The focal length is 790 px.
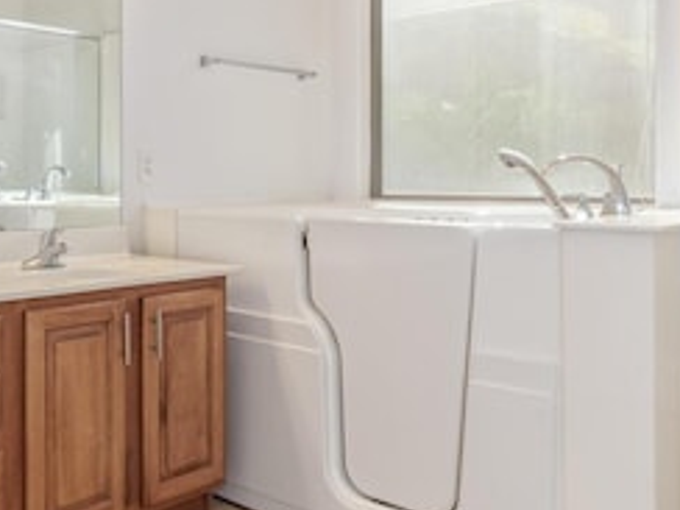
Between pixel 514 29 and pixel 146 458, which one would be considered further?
pixel 514 29

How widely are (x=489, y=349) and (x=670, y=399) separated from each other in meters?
0.40

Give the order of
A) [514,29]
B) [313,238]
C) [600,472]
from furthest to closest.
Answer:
[514,29] > [313,238] > [600,472]

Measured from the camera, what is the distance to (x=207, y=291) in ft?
7.78

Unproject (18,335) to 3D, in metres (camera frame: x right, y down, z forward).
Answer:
(-0.77, 0.20, 1.82)

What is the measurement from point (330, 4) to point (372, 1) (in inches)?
7.0

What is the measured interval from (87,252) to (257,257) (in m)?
0.57

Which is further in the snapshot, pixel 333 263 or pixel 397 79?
pixel 397 79

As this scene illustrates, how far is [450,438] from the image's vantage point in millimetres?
2231

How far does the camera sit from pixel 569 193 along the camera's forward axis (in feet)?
9.66

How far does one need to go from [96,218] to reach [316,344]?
831mm

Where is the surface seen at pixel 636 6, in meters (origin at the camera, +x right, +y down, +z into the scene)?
(0.95, -0.83, 2.82)

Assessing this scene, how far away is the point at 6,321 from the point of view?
1.79 m

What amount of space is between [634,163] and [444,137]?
72cm

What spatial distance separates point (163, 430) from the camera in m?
2.24

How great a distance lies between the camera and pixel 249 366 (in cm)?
257

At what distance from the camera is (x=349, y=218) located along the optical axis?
238 cm

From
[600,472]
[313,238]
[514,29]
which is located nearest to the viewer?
[600,472]

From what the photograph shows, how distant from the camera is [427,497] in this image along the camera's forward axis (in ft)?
7.50

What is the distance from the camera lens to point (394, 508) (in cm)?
235

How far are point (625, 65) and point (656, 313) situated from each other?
3.90 feet

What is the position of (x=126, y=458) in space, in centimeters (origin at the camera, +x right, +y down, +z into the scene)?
(-59, 55, 214)

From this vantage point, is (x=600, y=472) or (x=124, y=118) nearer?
(x=600, y=472)
